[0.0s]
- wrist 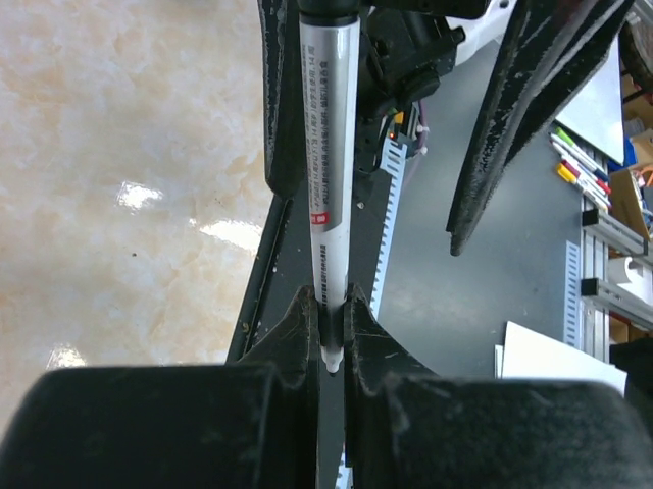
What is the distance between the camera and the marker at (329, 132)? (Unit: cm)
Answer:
8.2
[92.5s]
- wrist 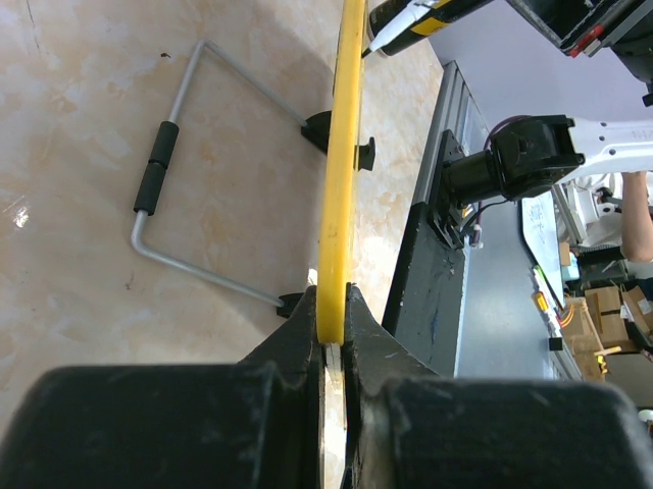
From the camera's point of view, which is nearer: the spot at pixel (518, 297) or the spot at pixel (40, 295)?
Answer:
spot at pixel (40, 295)
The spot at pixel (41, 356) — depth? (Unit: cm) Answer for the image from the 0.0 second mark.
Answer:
28.5
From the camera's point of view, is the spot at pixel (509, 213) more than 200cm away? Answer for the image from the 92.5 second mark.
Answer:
No.
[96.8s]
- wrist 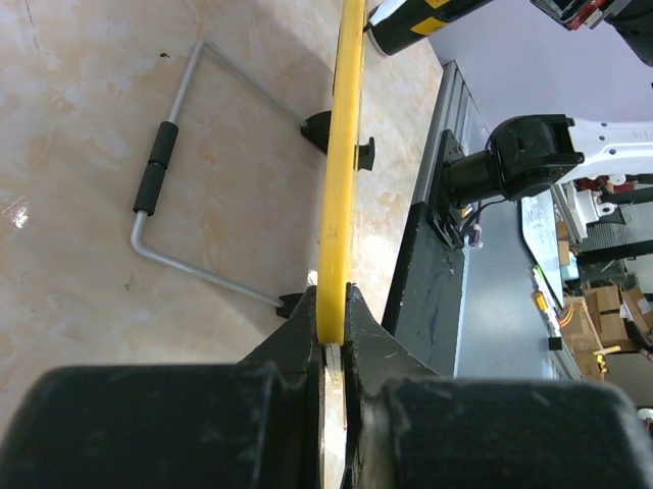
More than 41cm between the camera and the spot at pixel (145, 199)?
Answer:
No.
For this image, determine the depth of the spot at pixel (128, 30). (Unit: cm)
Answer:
21.8
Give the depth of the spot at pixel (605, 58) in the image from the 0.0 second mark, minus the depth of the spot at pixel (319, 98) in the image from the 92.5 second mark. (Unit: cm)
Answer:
-23.8
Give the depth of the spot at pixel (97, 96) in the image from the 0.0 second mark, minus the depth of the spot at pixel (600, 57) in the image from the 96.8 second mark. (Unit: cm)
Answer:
-34.6
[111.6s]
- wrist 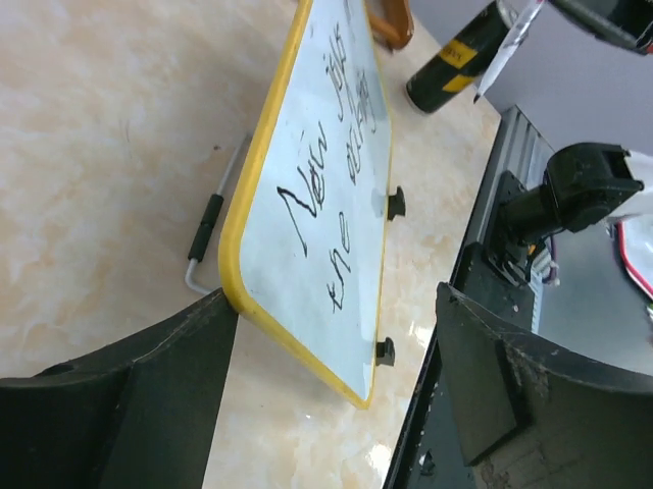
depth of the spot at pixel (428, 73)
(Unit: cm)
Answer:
49.6
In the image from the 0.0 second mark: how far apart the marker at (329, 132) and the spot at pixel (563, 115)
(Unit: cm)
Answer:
76.8
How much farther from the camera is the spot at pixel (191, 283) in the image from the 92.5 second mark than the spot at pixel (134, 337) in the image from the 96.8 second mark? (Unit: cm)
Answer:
3.0
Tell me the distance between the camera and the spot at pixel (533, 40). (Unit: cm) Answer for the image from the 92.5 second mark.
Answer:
68.6
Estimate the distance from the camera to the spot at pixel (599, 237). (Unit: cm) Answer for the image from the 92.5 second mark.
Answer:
148.1
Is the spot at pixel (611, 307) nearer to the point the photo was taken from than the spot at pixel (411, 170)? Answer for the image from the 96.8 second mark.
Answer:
No.
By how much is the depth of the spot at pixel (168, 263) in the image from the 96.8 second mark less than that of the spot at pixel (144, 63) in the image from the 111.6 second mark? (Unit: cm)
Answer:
10.6
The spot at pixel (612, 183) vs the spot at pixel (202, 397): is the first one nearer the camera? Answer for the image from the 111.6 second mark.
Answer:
No.
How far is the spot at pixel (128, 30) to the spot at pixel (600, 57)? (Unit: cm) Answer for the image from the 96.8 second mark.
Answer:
76.9
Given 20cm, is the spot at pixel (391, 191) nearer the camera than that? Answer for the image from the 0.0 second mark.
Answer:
No.
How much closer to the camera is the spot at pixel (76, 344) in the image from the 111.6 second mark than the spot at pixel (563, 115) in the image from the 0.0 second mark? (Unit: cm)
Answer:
47.8
